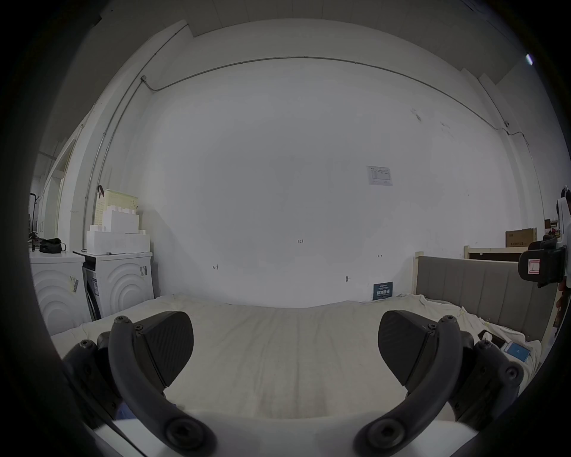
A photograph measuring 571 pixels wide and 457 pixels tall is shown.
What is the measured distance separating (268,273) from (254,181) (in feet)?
2.283

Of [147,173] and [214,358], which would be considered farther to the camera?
[147,173]

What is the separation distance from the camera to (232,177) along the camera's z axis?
4.123 feet

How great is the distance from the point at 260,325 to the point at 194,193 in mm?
1130

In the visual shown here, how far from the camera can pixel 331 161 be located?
122.7cm

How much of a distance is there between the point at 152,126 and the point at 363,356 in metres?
2.769

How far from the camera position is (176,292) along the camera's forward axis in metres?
1.191

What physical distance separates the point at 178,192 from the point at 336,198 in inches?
52.41

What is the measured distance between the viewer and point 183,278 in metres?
1.207

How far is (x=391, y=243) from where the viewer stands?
3.770 feet

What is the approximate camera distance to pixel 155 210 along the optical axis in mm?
1276

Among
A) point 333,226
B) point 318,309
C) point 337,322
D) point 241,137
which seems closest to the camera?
point 337,322

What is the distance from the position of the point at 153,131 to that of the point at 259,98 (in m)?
1.321

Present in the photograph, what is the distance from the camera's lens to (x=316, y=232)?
1189 millimetres

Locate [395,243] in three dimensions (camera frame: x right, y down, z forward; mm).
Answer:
(864, 112, 1147)

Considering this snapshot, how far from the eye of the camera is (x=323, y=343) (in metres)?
0.610

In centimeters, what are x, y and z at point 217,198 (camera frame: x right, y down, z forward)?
(-53.7, -23.8, 124.7)

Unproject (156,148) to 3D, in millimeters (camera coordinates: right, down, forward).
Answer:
(-1402, -871, 1342)

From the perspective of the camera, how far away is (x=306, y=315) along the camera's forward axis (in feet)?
3.068

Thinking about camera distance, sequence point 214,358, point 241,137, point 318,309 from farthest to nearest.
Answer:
1. point 241,137
2. point 318,309
3. point 214,358

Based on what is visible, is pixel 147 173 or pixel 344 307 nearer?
pixel 344 307

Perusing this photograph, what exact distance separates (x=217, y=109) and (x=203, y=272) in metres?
1.565
